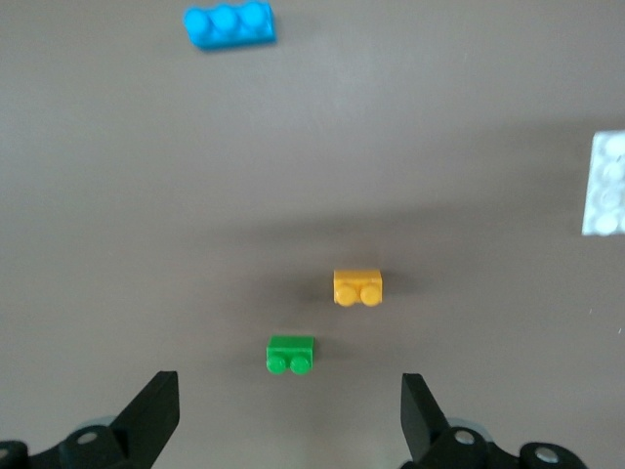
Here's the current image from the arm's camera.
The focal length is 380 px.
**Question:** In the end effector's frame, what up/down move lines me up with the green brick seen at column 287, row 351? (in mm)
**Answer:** Go 120 mm down.

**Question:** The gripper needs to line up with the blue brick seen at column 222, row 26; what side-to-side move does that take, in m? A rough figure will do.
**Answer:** Around 0.09 m to the left.

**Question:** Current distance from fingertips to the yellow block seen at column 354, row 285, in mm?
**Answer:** The gap is 336 mm.

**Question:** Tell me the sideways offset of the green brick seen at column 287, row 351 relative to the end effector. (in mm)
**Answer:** Just about 28 mm to the left.

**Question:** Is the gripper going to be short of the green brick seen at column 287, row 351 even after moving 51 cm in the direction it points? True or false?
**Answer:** False.

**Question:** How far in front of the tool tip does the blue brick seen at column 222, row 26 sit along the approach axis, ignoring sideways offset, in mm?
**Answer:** 265 mm or so.

